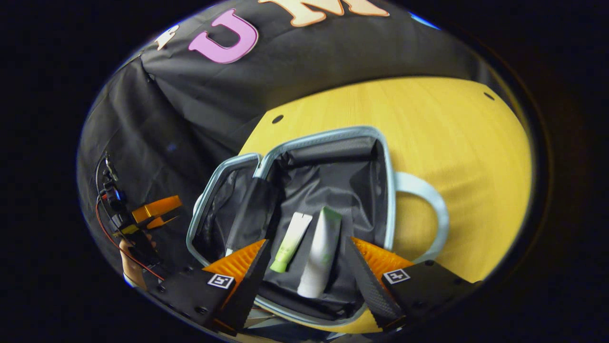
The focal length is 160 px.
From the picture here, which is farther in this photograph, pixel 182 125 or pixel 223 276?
pixel 182 125

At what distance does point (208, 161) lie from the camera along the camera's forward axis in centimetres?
72.9

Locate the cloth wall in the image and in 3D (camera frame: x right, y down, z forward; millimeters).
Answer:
(200, 105), at (-410, -314, 427)

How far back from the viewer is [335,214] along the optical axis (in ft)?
0.745

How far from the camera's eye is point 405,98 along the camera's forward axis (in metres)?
0.298

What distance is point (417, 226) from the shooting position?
169 mm

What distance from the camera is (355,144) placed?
243mm

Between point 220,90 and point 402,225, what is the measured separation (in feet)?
2.203

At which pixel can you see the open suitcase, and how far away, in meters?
[328,138], 0.262 meters

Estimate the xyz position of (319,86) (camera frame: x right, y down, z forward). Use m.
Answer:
(0.053, -0.372, 0.468)

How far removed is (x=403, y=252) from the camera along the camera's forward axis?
16.0 centimetres

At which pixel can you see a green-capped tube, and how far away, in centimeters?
(291, 240), 23.1 centimeters

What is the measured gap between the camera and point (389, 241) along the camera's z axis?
12.8cm

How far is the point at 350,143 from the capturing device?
0.247 m

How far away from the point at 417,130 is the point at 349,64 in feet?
1.113

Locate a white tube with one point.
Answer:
[319,255]

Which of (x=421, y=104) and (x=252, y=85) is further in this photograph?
(x=252, y=85)

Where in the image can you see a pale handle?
(443, 215)

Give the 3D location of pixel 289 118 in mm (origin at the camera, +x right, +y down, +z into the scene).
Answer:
(-50, -216, 475)

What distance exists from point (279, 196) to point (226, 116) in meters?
0.478

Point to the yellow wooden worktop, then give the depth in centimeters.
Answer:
(428, 124), 23.2 centimeters

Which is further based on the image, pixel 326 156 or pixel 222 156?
pixel 222 156

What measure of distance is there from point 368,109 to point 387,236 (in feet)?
1.152
